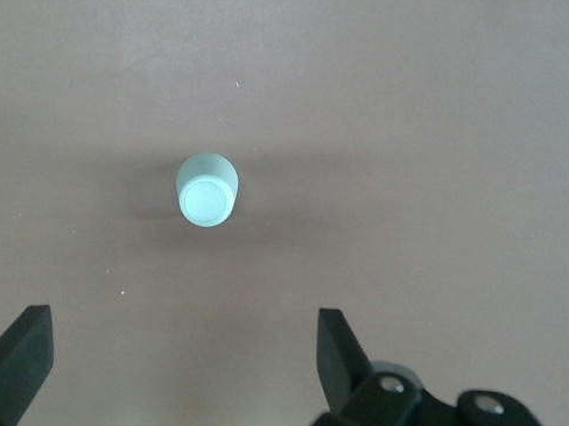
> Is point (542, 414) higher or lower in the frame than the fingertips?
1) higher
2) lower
2
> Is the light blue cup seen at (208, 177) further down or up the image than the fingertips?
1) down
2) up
2
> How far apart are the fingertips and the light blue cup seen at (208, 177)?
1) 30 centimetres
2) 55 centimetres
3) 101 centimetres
1
